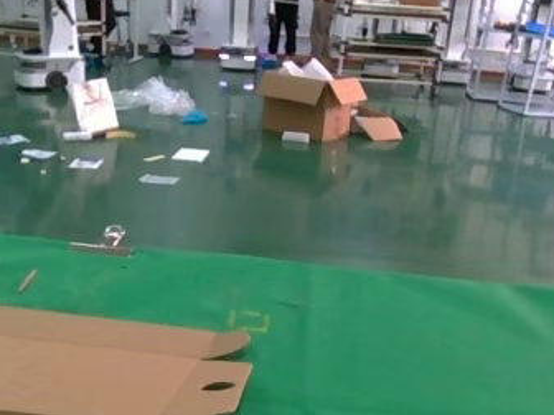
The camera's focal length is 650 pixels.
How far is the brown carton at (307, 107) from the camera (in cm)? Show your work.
True size ≈ 56.8 cm
Endpoints: (264, 103), (350, 111)
Apparent size = √((350 − 264)² + (111 − 103)²) = 86 px
Distance = focal length × true size / apparent size = 650 × 56.8 / 86 = 429.3 cm
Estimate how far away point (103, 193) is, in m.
3.152
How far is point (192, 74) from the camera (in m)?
5.671
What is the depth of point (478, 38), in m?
5.502
